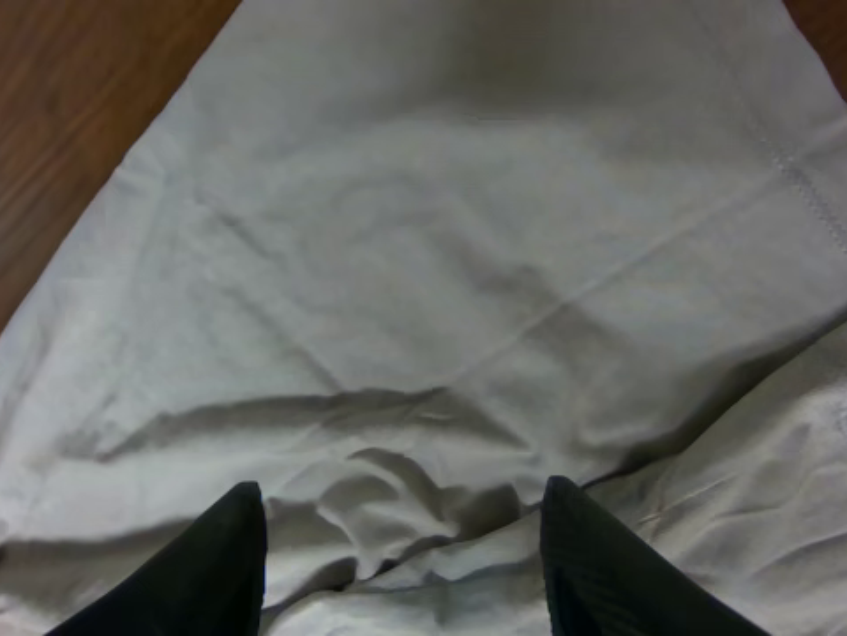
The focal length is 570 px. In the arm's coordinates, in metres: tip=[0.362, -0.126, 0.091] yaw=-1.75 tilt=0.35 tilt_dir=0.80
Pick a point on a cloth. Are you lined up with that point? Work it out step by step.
Cloth: at (477, 227)
Where the gripper would land: (489, 351)
Offset right in the image ≈ -0.005 m
Offset up in the image ≈ 0.041 m
Image right, in the arm's axes = (cos(yaw), sin(yaw)) = (cos(-1.75), sin(-1.75)) = (-0.178, -0.984)
Image up, in the arm's axes = (-sin(yaw), cos(yaw)) = (0.984, -0.178)
Move = offset right · image right + offset up · image up = -0.005 · (-0.178, -0.984) + 0.041 · (0.984, -0.178) = (0.041, -0.002) m
Goal = tip + move = (0.362, -0.126) + (0.041, -0.002) = (0.403, -0.128) m
Distance to move = √(0.041² + (-0.002)²) = 0.041 m
Lined up (within 0.02 m)? 0.041 ≥ 0.02, so no
